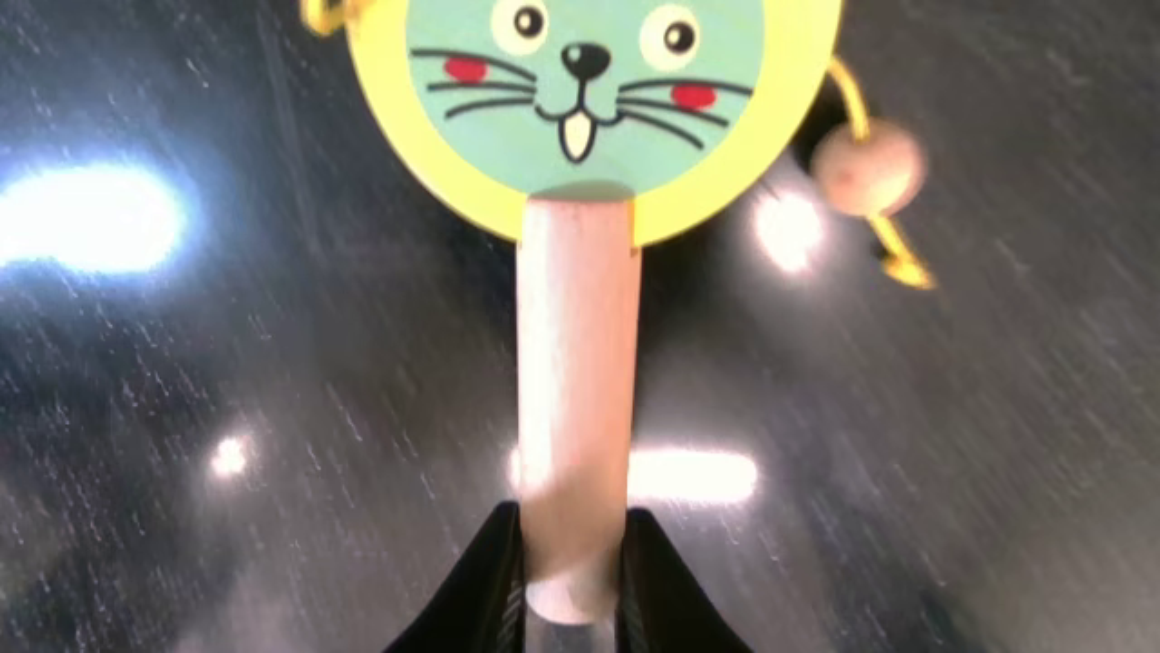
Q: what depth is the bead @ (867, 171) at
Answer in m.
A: Close to 0.074 m.
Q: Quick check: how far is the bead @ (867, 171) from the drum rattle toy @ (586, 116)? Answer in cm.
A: I get 3.6 cm.
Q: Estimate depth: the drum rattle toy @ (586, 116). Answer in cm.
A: 6.6 cm from the camera.
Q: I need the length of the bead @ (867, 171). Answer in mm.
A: My estimate is 14 mm.
